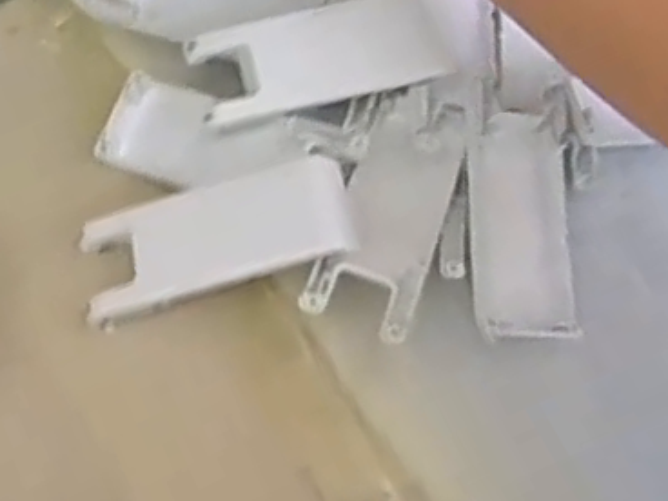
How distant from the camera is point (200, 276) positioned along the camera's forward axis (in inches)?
15.67

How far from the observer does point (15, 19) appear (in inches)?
18.23

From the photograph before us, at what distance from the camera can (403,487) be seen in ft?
1.308

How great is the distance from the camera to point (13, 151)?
43.4cm

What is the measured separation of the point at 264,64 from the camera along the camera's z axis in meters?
0.414

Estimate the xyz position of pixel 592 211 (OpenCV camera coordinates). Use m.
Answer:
(0.100, -0.016, 0.433)

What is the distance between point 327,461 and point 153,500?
0.206 feet

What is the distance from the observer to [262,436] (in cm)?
40.1

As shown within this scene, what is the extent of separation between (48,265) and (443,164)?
15.7 cm

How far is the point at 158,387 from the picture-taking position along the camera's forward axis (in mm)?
403

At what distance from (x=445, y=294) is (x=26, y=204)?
167 millimetres

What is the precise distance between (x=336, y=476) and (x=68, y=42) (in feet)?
0.688

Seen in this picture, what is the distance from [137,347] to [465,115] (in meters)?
0.152

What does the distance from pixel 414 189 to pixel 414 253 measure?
0.027m

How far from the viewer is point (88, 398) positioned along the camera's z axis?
39.9cm

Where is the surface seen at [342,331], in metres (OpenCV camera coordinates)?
(0.003, 0.030, 0.415)

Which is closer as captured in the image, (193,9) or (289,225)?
(289,225)

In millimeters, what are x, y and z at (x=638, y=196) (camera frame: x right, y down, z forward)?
(118, -21, 434)

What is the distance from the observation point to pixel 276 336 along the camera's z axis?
1.358ft
